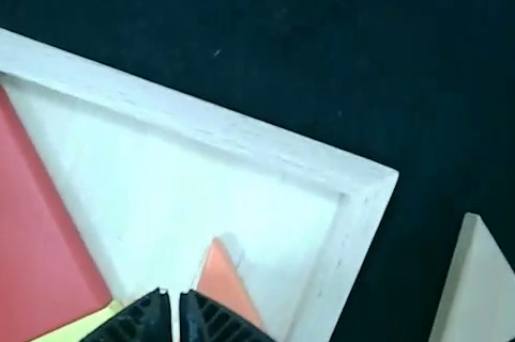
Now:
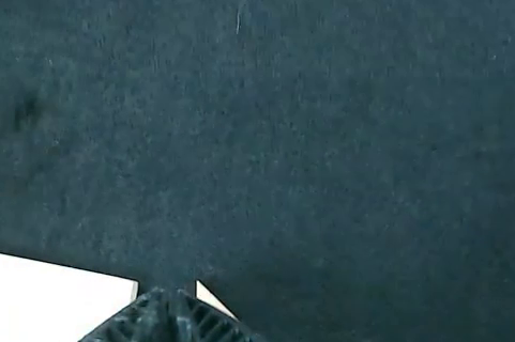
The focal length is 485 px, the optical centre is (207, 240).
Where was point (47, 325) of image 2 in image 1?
[282, 223]
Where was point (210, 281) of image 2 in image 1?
[478, 210]
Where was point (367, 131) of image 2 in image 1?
out of view
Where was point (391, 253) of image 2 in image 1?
out of view
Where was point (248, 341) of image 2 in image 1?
on the gripper
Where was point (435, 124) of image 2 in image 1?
out of view
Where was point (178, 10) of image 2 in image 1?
out of view
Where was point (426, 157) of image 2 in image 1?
out of view
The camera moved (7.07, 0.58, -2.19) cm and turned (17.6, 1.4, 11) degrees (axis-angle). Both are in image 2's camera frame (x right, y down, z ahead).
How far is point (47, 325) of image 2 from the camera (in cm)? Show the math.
Same point in image 1: (282, 223)
Lens distortion: small
Corrected for the turn = (282, 223) rotated by (-17.6, -1.4, -11) degrees = (282, 361)
Parallax in x = 282 - 47 = 235 px
Pixels from centre = 282 - 207 = 75 px
Depth = (focal length * move right - pixels from centre * move ahead) / parallax = (485 * 7.07 - 75 * (-2.19)) / 235 = (3428.95 - (-164.25)) / 235 = 3593.2 / 235 = 15.3 cm
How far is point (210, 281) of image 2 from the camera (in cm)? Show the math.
Same point in image 1: (478, 210)
Lens distortion: small
Corrected for the turn = (478, 210) rotated by (-17.6, -1.4, -11) degrees = (469, 309)
Parallax in x = 469 - 210 = 259 px
Pixels from centre = 469 - 207 = 262 px
Depth = (focal length * move right - pixels from centre * move ahead) / parallax = (485 * 7.07 - 262 * (-2.19)) / 259 = (3428.95 - (-573.78)) / 259 = 4002.73 / 259 = 15.5 cm
